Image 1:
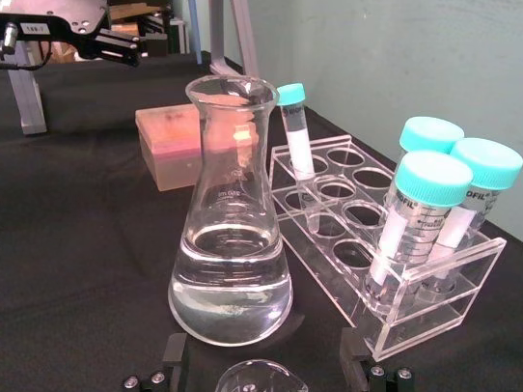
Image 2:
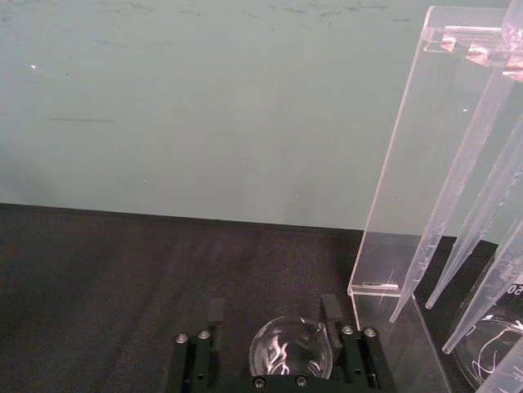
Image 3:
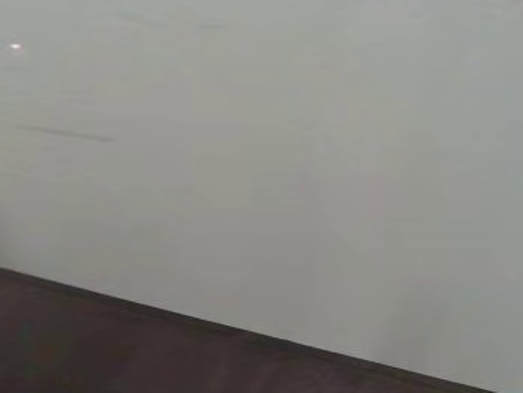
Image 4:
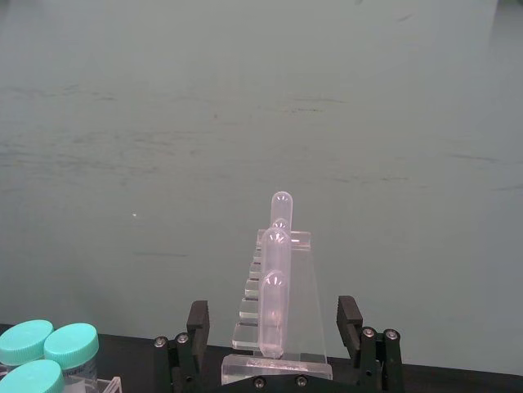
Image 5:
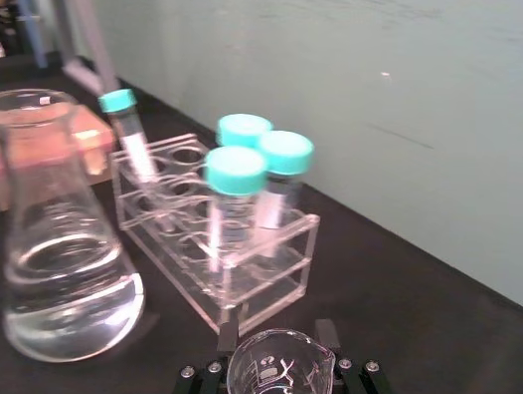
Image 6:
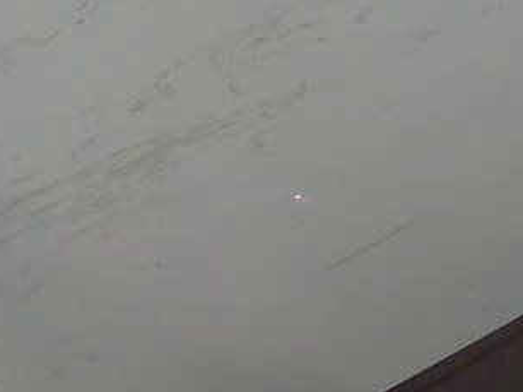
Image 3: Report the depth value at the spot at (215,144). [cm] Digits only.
57.4
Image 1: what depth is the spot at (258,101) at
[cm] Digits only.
18.8
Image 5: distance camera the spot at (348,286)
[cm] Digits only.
30.5
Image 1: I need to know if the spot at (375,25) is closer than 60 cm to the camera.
no
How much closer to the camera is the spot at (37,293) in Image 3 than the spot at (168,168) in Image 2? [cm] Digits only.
25.3
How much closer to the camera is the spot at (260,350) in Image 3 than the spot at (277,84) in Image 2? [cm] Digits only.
16.0
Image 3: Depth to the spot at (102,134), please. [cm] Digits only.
60.2
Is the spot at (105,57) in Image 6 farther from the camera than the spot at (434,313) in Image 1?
yes
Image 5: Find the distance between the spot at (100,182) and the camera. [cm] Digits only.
38.9
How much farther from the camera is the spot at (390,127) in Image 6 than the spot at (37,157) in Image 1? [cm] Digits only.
27.7
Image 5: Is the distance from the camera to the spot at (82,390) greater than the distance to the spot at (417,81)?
no
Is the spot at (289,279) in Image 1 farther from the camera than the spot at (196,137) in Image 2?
no
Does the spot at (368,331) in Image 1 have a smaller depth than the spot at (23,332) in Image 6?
yes
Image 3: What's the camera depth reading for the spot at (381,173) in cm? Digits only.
54.3
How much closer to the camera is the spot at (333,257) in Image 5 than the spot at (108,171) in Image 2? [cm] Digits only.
27.4
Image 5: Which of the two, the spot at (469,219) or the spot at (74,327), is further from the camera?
spot at (469,219)
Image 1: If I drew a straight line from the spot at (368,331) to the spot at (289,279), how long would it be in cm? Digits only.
6.0
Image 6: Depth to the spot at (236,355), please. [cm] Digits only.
68.4
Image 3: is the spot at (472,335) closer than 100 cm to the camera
yes
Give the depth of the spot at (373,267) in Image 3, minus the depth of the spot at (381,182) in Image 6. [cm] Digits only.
-10.7
